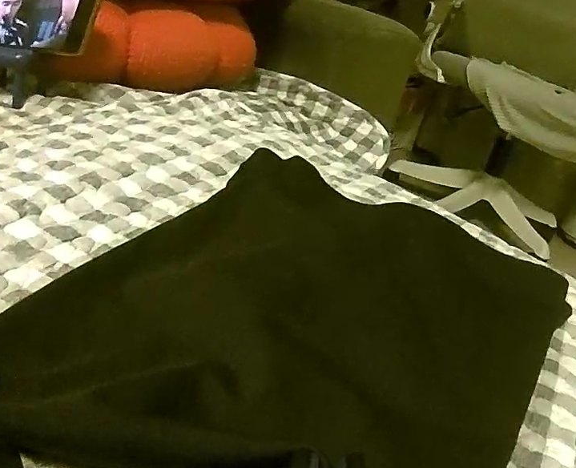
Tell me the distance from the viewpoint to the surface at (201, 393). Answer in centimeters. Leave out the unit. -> 22.6
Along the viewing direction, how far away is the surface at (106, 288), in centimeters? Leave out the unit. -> 27.5
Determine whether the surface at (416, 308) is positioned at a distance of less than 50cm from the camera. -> Yes
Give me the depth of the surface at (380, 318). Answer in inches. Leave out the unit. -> 11.9
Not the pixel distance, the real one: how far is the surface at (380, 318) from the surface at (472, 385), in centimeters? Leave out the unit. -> 5.9
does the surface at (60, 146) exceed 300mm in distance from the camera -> Yes
